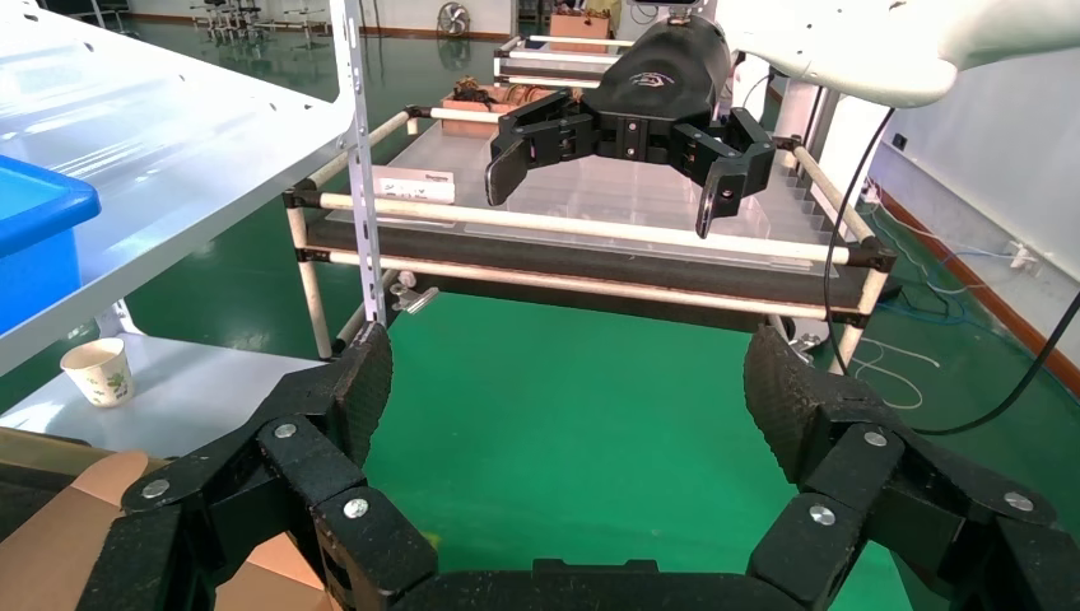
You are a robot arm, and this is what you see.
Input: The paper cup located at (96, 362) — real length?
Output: roughly 0.091 m
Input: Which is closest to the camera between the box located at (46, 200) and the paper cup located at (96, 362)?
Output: the box
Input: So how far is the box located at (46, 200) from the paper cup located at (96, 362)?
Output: roughly 0.594 m
